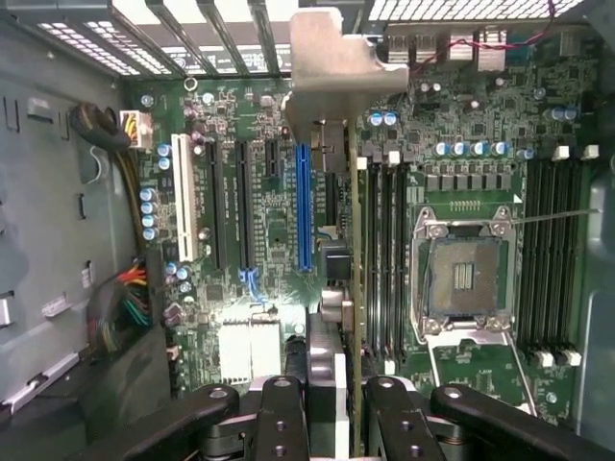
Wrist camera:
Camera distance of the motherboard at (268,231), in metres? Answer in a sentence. The camera sees the motherboard at (268,231) at a depth of 0.270 m.
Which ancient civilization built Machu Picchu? Machu Picchu was built by the Inca civilization.
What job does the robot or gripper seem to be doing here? Installing or removing an expansion card
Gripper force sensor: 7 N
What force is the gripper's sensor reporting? 7 N
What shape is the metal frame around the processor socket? Roughly square
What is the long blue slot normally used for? It is used to plug an expansion card into the computer.
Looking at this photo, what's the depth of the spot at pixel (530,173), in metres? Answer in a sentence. From where the picture was taken, the spot at pixel (530,173) is about 0.262 m away.
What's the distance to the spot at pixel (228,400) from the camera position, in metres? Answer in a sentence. The estimated depth of the spot at pixel (228,400) from the camera is 0.095 m.
